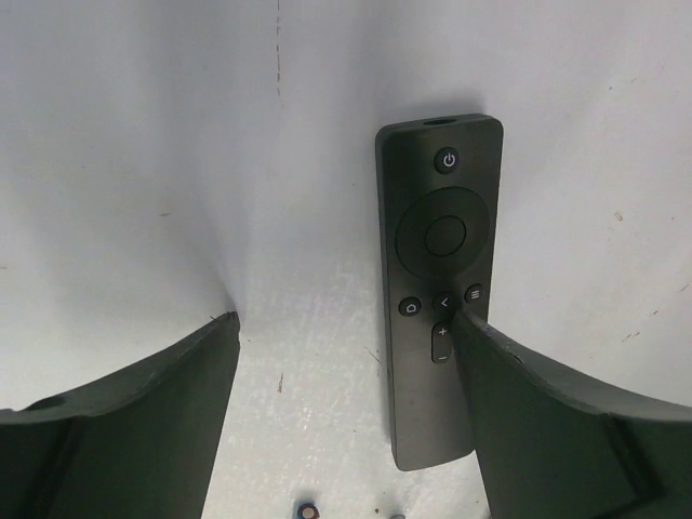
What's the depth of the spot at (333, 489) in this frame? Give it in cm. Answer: 20.6 cm.
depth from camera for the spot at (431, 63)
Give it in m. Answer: 0.120 m.
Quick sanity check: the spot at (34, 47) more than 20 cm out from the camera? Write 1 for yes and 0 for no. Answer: 0
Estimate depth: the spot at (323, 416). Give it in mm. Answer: 181 mm.
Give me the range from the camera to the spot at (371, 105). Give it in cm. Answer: 12.3 cm.
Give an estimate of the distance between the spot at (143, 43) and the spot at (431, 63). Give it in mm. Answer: 77 mm.
